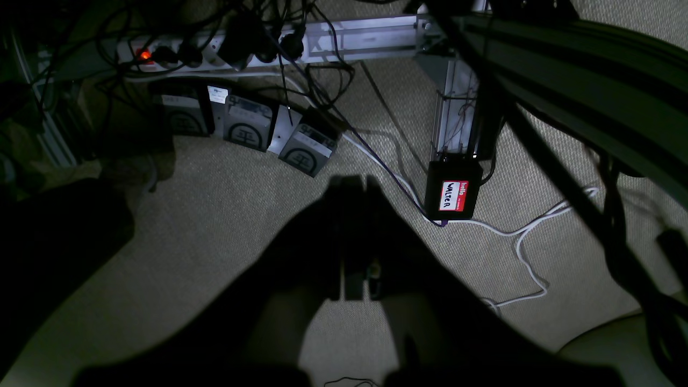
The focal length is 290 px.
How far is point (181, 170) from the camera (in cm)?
68.4
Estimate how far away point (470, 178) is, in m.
0.585
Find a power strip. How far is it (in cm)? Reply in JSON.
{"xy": [213, 49], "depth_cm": 45.4}
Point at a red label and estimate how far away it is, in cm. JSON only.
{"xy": [452, 190], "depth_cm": 59.8}
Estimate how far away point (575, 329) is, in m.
1.001
